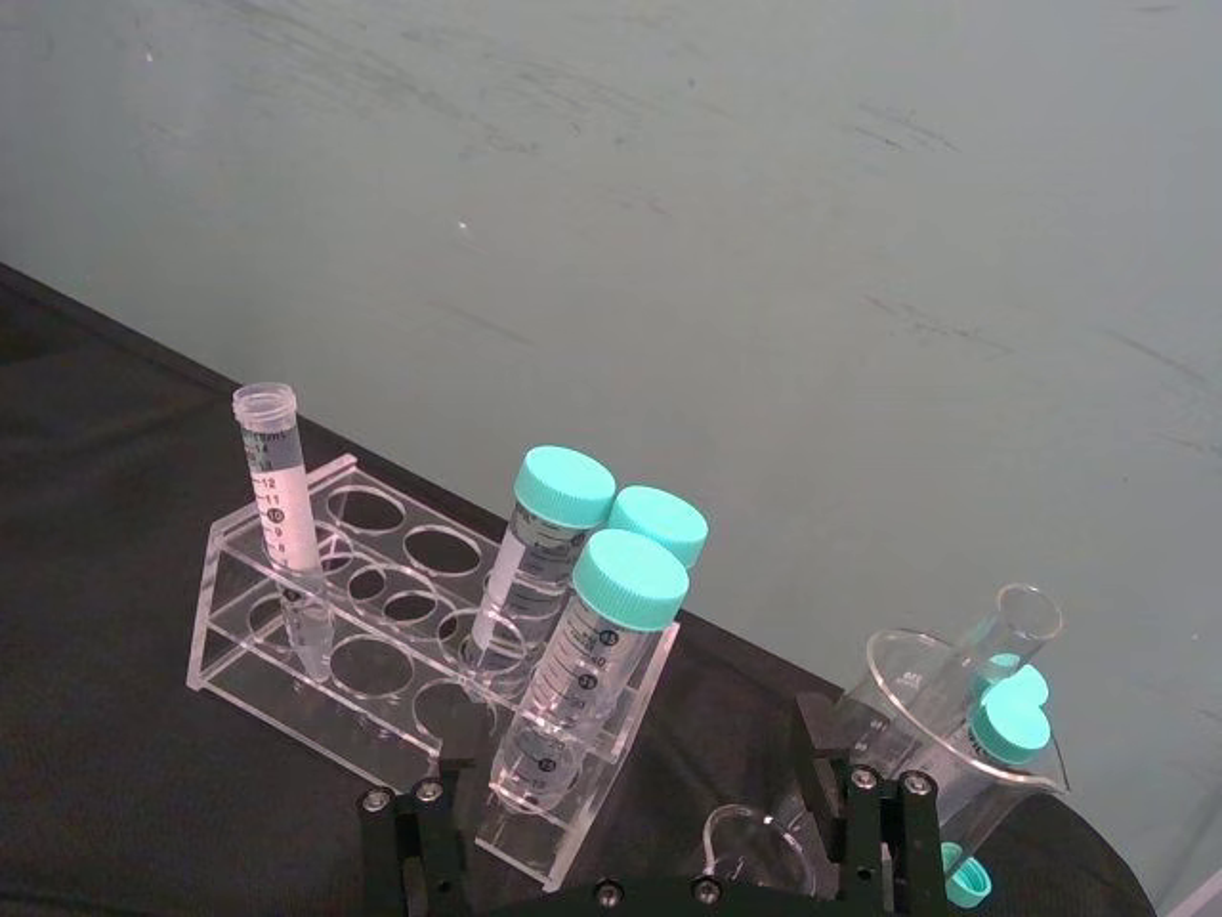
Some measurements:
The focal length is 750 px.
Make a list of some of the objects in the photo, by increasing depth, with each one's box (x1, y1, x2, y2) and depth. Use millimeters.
- centrifuge tube with teal cap: [493, 529, 689, 810], 215 mm
- teal plastic cap: [573, 529, 689, 632], 218 mm
- centrifuge tube with teal cap: [233, 382, 334, 680], 231 mm
- centrifuge tube with teal cap: [464, 445, 617, 692], 249 mm
- teal plastic cap: [514, 445, 615, 529], 251 mm
- teal plastic cap: [607, 485, 708, 569], 259 mm
- clear glass beaker: [697, 804, 815, 896], 316 mm

